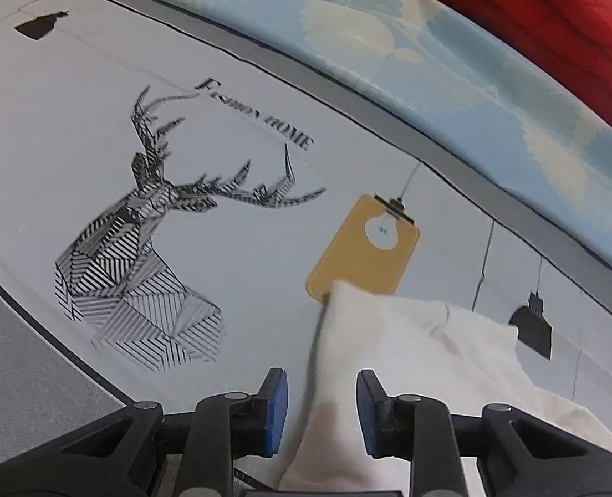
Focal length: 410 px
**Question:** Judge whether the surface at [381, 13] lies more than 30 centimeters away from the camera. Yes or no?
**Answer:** Yes

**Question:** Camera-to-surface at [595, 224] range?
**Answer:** 42.5 centimeters

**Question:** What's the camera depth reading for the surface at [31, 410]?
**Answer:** 18.4 centimeters

